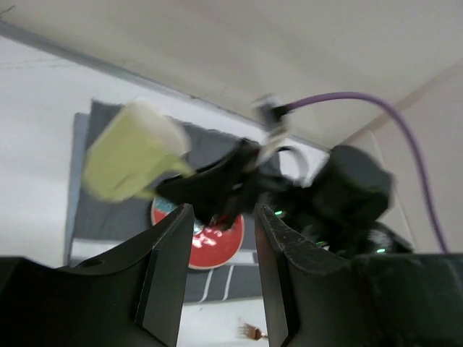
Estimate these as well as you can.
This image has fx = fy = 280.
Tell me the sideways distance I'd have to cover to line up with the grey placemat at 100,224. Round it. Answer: 23 centimetres left
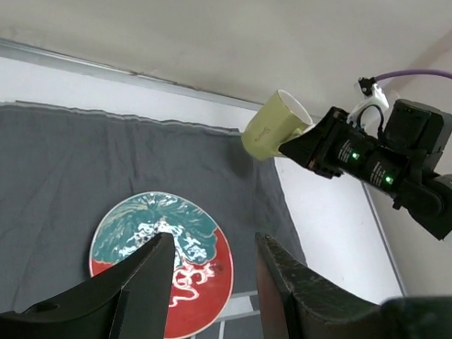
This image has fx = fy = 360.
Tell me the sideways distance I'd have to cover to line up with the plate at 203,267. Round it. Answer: 3 centimetres left
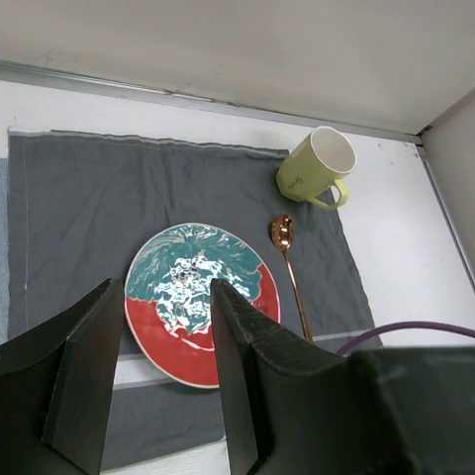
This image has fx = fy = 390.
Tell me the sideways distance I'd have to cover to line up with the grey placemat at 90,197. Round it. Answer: 11 centimetres left
